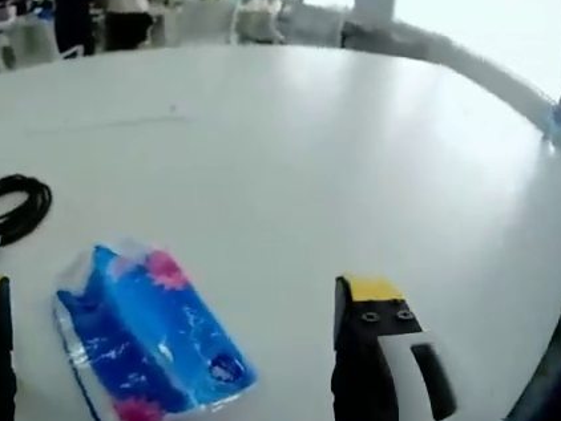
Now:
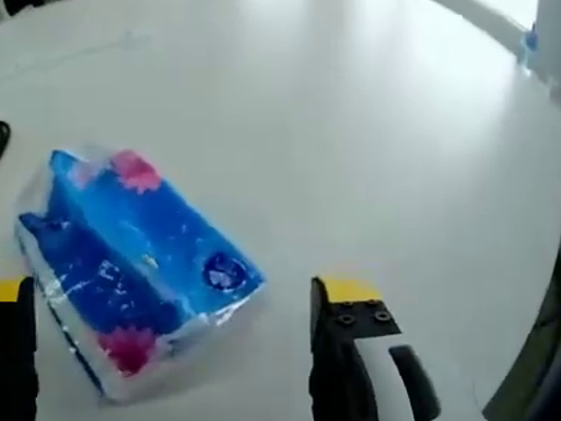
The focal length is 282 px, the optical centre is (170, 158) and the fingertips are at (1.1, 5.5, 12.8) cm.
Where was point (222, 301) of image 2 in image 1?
[220, 394]
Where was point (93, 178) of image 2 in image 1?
[127, 272]
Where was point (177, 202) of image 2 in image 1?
[197, 304]
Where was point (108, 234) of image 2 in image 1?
[134, 323]
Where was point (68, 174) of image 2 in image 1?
[106, 266]
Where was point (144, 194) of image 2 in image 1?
[169, 292]
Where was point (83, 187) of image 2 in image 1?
[117, 279]
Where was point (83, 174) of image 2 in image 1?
[119, 267]
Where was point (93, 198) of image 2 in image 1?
[125, 289]
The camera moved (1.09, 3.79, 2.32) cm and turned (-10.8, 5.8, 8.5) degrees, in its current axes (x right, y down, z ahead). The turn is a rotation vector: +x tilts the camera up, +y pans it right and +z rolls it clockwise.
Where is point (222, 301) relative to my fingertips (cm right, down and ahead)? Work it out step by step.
In image 1: (220, 394)
Lens distortion: too large to triangulate
Depth by eye ≈ 10.7 cm
Right of the camera ≈ 2.2 cm
Down from the camera ≈ 6.1 cm
Offset = (right, down, depth) - fingertips = (2.2, 6.1, 10.7) - (1.1, 5.5, 12.8) = (1.1, 0.6, -2.1) cm
Between the fingers? yes
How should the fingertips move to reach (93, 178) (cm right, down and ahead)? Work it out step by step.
In image 1: (127, 272)
Lens distortion: too large to triangulate
Depth by eye ≈ 16.7 cm
Right of the camera ≈ -4.7 cm
Down from the camera ≈ 1.3 cm
Offset = (right, down, depth) - fingertips = (-4.7, 1.3, 16.7) - (1.1, 5.5, 12.8) = (-5.8, -4.2, 3.9) cm
Between the fingers? no
